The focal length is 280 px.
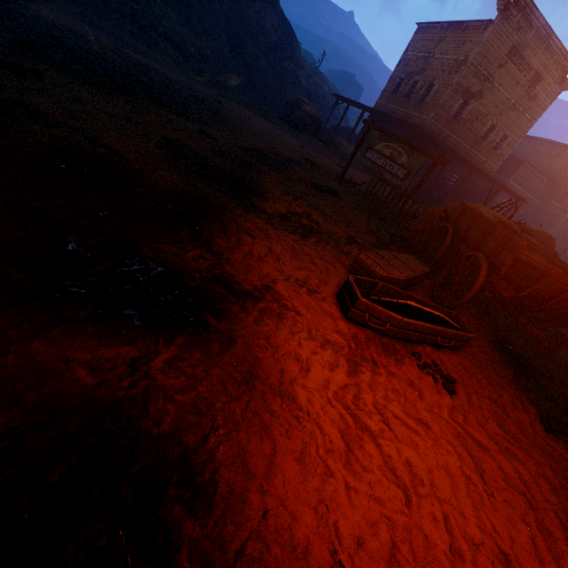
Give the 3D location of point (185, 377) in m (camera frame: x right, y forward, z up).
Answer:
(-0.68, 1.94, -0.64)

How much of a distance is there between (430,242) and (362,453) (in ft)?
19.0

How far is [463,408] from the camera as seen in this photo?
10.2 feet

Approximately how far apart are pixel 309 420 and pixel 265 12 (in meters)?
34.2

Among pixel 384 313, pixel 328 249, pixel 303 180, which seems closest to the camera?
pixel 384 313

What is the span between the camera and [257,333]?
2.61 meters

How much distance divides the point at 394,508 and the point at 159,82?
13.8 m

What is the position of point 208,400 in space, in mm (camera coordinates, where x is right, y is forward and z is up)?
(-504, 1888, -776)

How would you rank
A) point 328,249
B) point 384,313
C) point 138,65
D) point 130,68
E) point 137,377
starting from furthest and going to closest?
point 138,65, point 130,68, point 328,249, point 384,313, point 137,377

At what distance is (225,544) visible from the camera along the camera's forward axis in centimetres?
137

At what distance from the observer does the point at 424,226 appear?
783 cm

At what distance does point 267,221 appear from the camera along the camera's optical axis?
4.80 m

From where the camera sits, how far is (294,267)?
391 cm

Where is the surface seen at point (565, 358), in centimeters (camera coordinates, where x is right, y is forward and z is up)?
(605, 609, -159)

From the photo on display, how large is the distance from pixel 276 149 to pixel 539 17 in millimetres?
22781

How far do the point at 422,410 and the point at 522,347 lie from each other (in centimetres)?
391

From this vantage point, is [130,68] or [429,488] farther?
[130,68]

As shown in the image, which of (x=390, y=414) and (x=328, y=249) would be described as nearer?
(x=390, y=414)

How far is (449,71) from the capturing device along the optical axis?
2088cm

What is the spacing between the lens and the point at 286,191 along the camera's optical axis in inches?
244

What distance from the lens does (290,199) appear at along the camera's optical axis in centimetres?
584

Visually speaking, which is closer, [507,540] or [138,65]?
[507,540]

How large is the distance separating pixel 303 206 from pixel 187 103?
7460 millimetres
